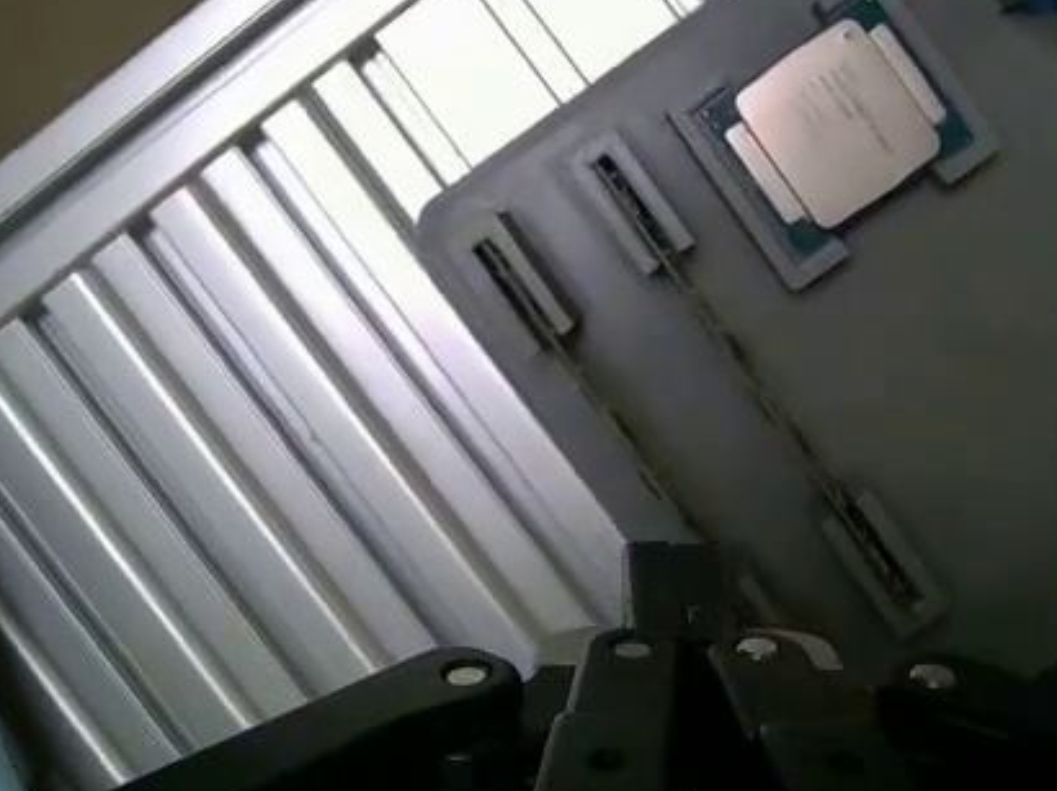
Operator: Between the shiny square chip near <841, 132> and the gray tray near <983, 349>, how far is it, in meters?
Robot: 0.070 meters.
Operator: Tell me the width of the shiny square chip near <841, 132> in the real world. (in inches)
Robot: 1.7 inches.
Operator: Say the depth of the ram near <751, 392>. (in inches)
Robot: 10.6 inches.
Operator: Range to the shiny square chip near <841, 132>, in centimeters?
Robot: 25.3 centimeters.
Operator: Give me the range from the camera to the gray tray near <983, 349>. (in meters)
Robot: 0.267 meters.
